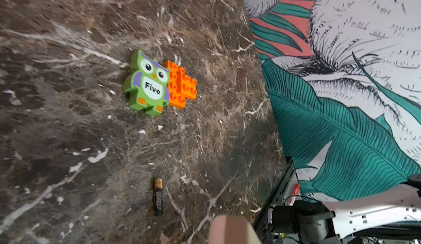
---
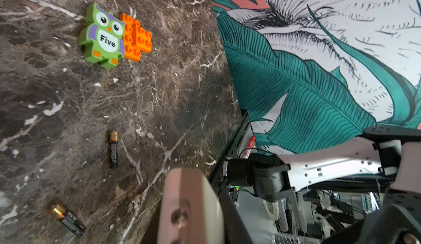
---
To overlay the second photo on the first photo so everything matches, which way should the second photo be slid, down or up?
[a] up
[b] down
b
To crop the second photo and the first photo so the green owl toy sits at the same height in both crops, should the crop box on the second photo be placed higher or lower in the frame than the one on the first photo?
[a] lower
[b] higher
b
